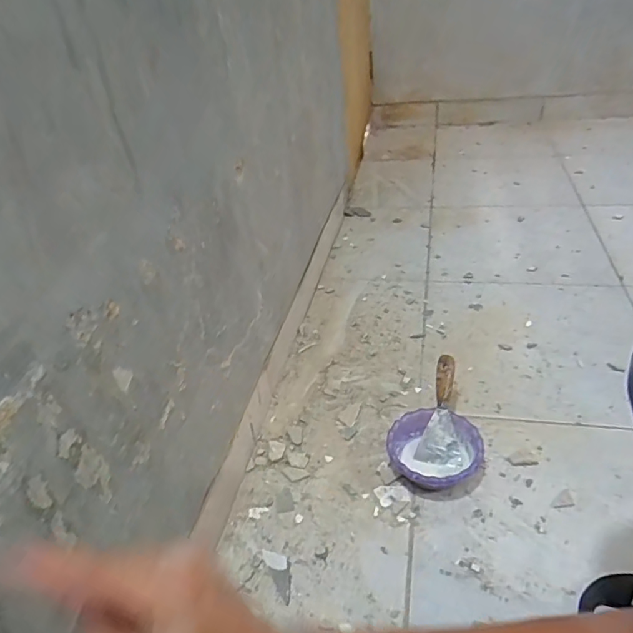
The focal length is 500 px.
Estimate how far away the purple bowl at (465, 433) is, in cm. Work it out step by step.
Edges: (385, 449), (484, 449)
Actual size across the line of sight ≈ 14.0 cm
Apparent size = 484 − 385 = 99 px
Depth = focal length × actual size ÷ apparent size = 500 × 14.0 ÷ 99 = 70.7 cm
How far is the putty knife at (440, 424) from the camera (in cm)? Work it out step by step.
Edges: (453, 357), (426, 462)
Actual size across the line of sight ≈ 16.1 cm
Apparent size = √((453 − 426)² + (462 − 357)²) = 108 px
Depth = focal length × actual size ÷ apparent size = 500 × 16.1 ÷ 108 = 74.5 cm
